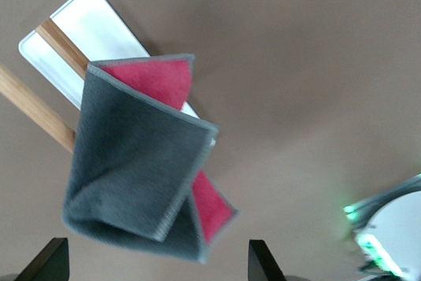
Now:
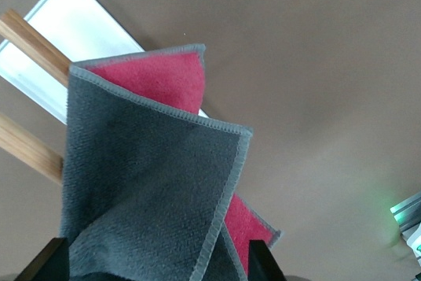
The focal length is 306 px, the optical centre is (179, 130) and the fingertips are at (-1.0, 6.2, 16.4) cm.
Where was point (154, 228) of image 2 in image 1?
[137, 190]
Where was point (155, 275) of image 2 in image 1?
[134, 224]
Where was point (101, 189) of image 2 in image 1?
[101, 158]
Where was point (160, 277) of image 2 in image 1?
[138, 226]
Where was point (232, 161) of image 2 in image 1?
[200, 149]
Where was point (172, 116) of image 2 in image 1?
[160, 109]
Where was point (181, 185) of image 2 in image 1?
[160, 161]
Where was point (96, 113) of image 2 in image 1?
[103, 101]
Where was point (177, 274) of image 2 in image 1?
[150, 225]
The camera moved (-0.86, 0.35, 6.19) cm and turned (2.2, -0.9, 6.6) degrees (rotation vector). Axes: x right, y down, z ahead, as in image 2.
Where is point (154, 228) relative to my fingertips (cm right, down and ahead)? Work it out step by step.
In image 1: (137, 190)
Lens distortion: small
With the camera's turn undone = (137, 190) rotated by (-2.2, 0.9, -6.6) degrees = (149, 206)
Disparity in y = 206 - 228 = -22 px
Pixels from centre = 206 - 130 = 76 px
Depth = (focal length * move down - pixels from centre * move ahead) / disparity = (306 * 0.35 - 76 * 6.19) / (-22) = (107.1 - 470.44) / (-22) = -363.34 / (-22) = 16.5 cm
Right of the camera = (x - centre x) * depth / focal length = (154 - 179) * 16.5 / 306 = -1.3 cm
Down from the camera = (y - centre y) * depth / focal length = (228 - 130) * 16.5 / 306 = 5.3 cm
Offset = (right, down, depth) - fingertips = (-1.3, 5.3, 16.5) - (-1.0, 6.2, 16.4) = (-0.3, -0.9, 0.1) cm
Is that point where the fingertips would close? yes
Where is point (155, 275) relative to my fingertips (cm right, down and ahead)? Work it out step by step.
In image 1: (134, 224)
Lens distortion: small
With the camera's turn undone = (134, 224) rotated by (-2.2, 0.9, -6.6) degrees = (150, 241)
Disparity in y = 241 - 275 = -34 px
Pixels from centre = 241 - 130 = 111 px
Depth = (focal length * move down - pixels from centre * move ahead) / disparity = (306 * 0.35 - 111 * 6.19) / (-34) = (107.1 - 687.09) / (-34) = -579.99 / (-34) = 17.1 cm
Right of the camera = (x - centre x) * depth / focal length = (155 - 179) * 17.1 / 306 = -1.3 cm
Down from the camera = (y - centre y) * depth / focal length = (275 - 130) * 17.1 / 306 = 8.1 cm
Offset = (right, down, depth) - fingertips = (-1.3, 8.1, 17.1) - (-1.0, 6.2, 16.4) = (-0.3, 1.9, 0.7) cm
Is that point where the fingertips would close? no
